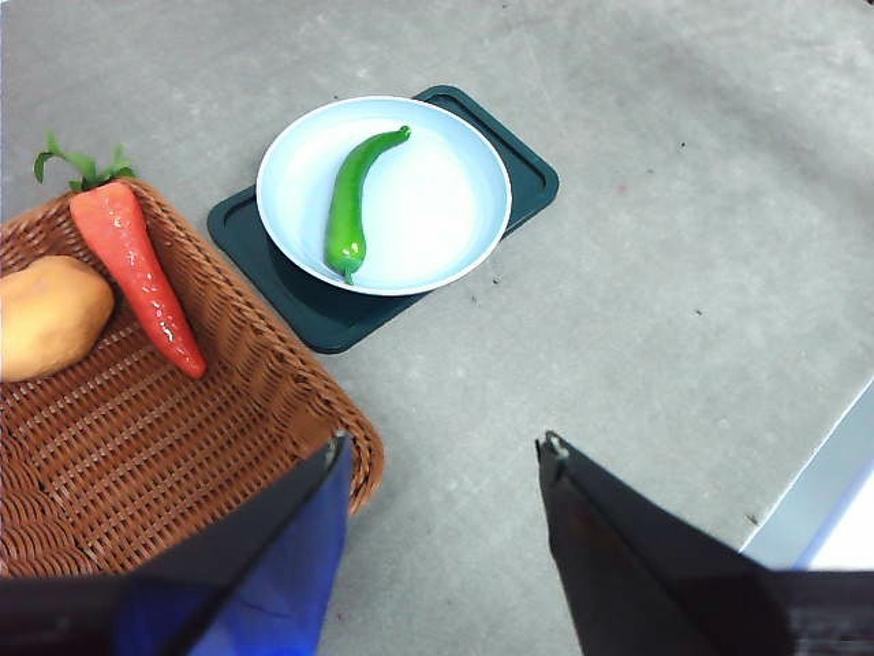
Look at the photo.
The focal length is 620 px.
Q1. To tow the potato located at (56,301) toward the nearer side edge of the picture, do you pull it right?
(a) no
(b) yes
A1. a

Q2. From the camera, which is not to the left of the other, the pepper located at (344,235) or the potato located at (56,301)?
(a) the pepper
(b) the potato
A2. a

